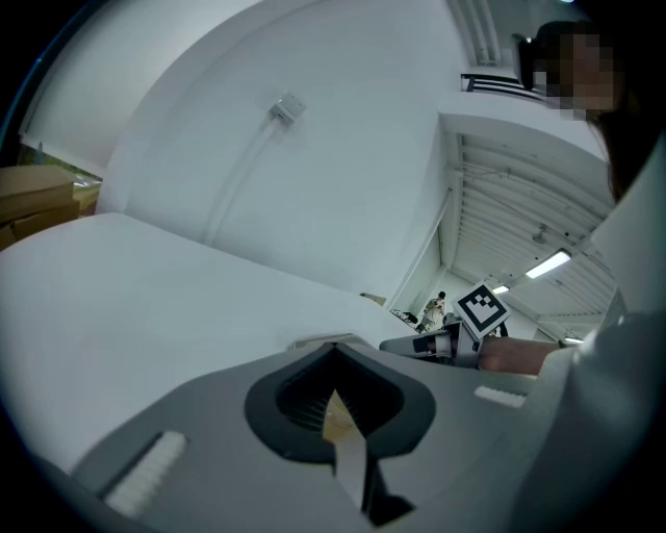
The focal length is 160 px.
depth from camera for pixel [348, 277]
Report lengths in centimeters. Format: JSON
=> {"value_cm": 101.9}
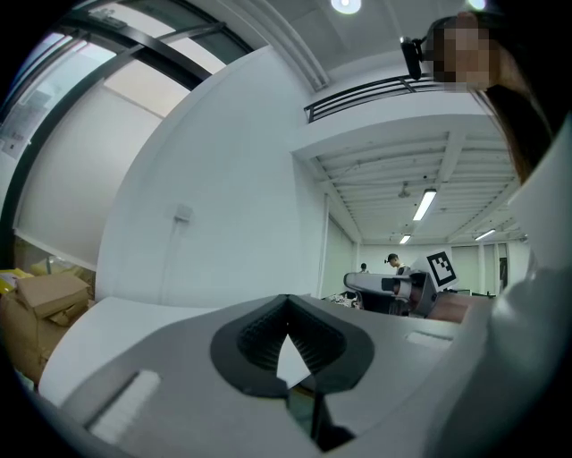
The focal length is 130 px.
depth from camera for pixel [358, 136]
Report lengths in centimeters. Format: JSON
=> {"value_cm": 120.9}
